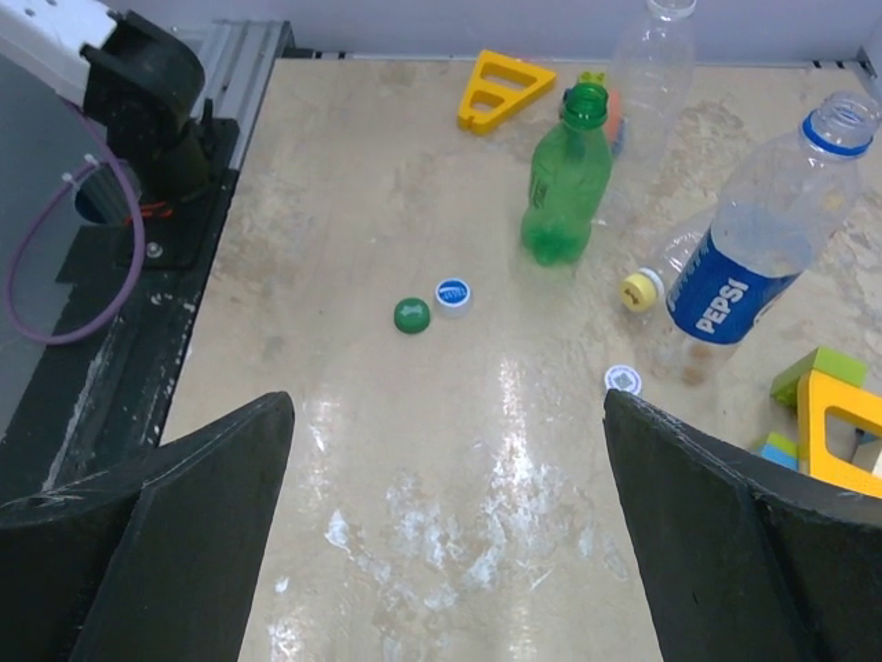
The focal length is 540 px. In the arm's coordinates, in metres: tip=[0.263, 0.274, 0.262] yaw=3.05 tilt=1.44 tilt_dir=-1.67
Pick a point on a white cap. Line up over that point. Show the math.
White cap: pixel (451, 293)
Spot straight below the gripper: (440, 567)
Offset right in the image: about 0.007 m
Offset up in the image: about 0.211 m
Image right, in the arm's axes = (cos(yaw), sin(yaw)) = (cos(3.05), sin(3.05)) = (-0.996, 0.091)
Image up, in the arm's axes = (-sin(yaw), cos(yaw)) = (-0.091, -0.996)
Move = offset right * image right + offset up * image up = 0.007 * (-0.996, 0.091) + 0.211 * (-0.091, -0.996) = (-0.026, -0.210) m
New position = tip + move = (0.263, 0.274) + (-0.026, -0.210) = (0.237, 0.064) m
Length of the move = sqrt((-0.026)^2 + (-0.210)^2) = 0.212 m
Lined up to begin with (within 0.02 m)? 0.212 >= 0.02, so no
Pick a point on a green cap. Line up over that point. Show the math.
Green cap: pixel (586, 99)
Spot straight below the gripper: (440, 567)
Offset right in the image: about 0.096 m
Offset up in the image: about 0.270 m
Image right, in the arm's axes = (cos(yaw), sin(yaw)) = (cos(3.05), sin(3.05)) = (-0.996, 0.091)
Image up, in the arm's axes = (-sin(yaw), cos(yaw)) = (-0.091, -0.996)
Move = offset right * image right + offset up * image up = 0.096 * (-0.996, 0.091) + 0.270 * (-0.091, -0.996) = (-0.120, -0.260) m
New position = tip + move = (0.263, 0.274) + (-0.120, -0.260) = (0.143, 0.014) m
Length of the move = sqrt((-0.120)^2 + (-0.260)^2) = 0.286 m
Lined up to begin with (within 0.02 m)? 0.286 >= 0.02, so no
